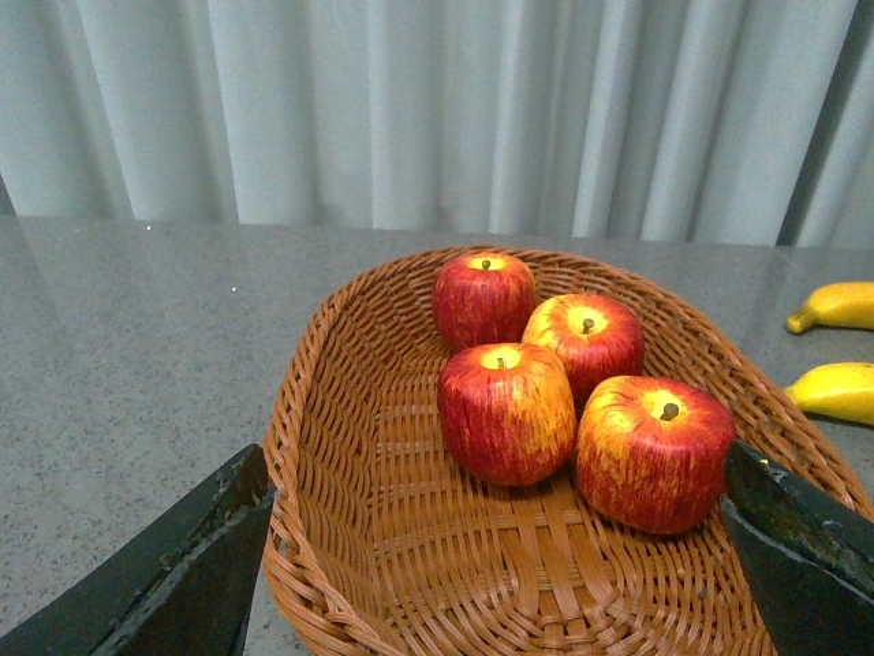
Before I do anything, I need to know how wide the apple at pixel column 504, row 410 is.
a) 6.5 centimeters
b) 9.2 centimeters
a
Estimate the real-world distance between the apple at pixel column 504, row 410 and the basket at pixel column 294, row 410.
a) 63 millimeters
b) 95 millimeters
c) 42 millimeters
b
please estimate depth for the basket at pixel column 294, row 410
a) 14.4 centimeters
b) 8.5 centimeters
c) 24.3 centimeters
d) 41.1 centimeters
c
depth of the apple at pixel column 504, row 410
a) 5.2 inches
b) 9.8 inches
b
